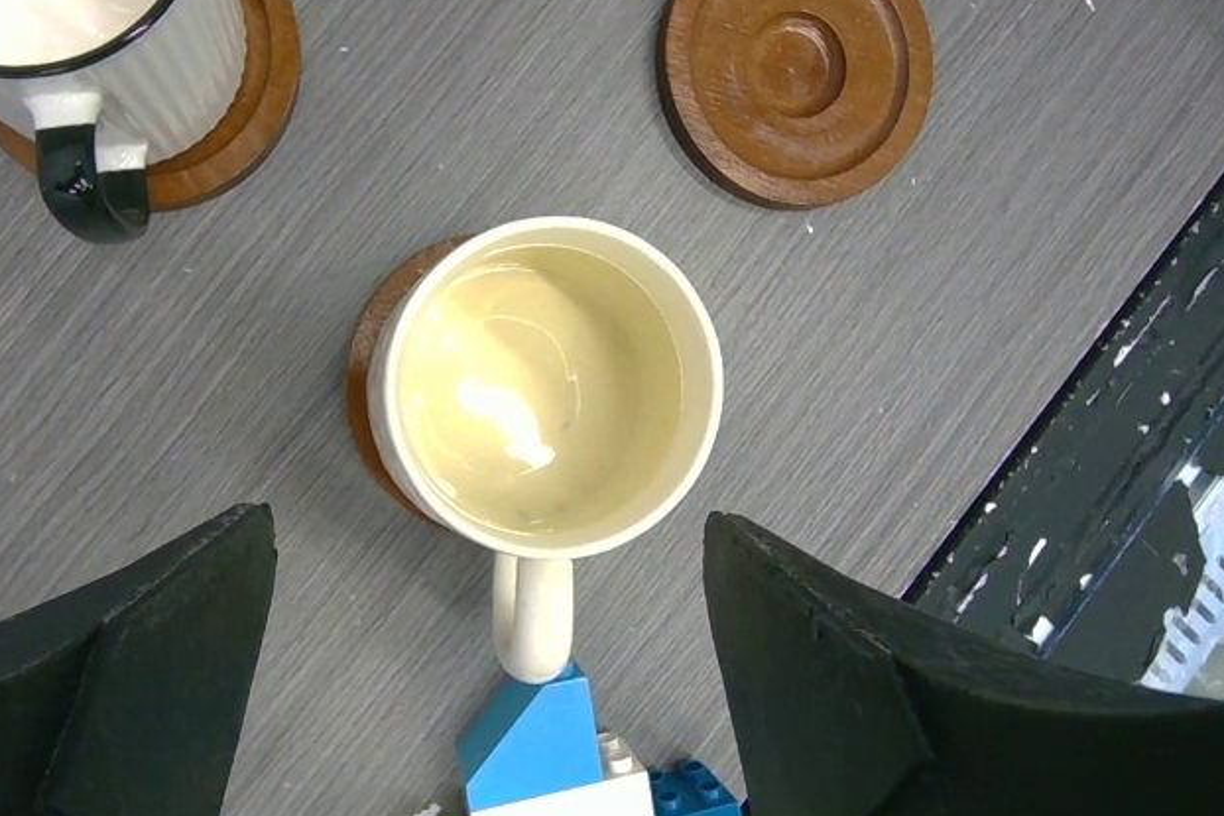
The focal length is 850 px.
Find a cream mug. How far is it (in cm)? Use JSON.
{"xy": [544, 370], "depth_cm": 30.6}
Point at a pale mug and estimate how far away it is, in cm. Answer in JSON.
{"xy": [28, 0], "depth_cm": 26.6}
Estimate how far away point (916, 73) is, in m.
0.327
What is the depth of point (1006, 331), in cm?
35.0
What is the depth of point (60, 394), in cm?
29.1
